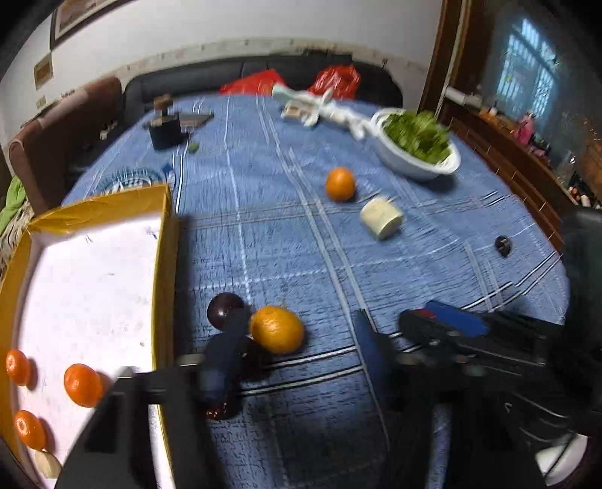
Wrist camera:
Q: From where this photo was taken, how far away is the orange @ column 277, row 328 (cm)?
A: 12.9
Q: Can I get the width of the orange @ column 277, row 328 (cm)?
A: 3.4
